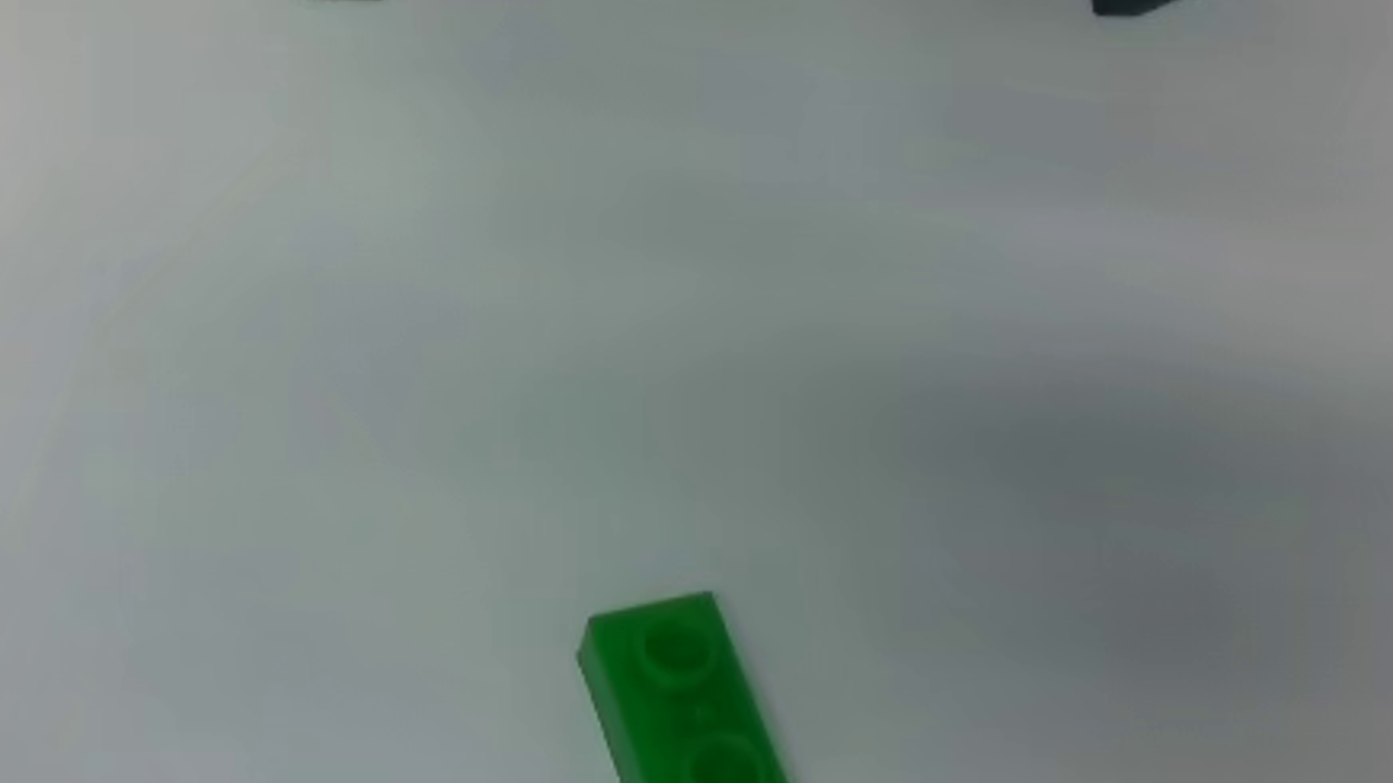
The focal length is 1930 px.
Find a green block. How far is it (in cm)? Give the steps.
Pixel: (701, 775)
Endpoints: (615, 765), (759, 713)
Size in the image = √((759 - 615)² + (765 - 713)²) = 153 px
Real size ≈ 1.8 cm
Depth = focal length × real size / size in the image = 1930 × 1.8 / 153 = 22.7 cm
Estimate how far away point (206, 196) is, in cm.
25.9
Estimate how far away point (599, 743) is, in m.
0.222
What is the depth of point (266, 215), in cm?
25.8
